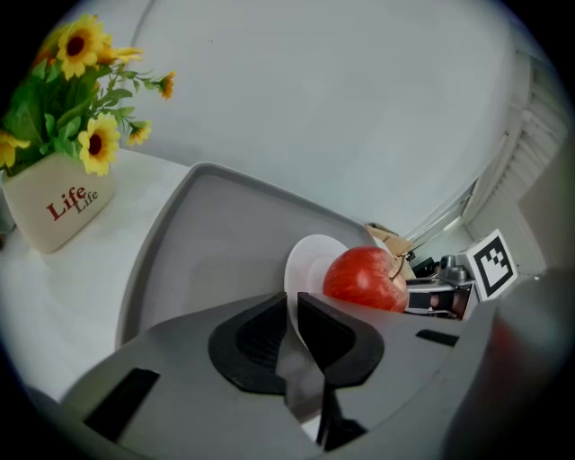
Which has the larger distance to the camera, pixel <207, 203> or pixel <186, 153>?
Pixel <186, 153>.
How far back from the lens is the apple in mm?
About 107 millimetres.
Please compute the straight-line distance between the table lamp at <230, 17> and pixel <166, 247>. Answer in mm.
I don't see a table lamp.
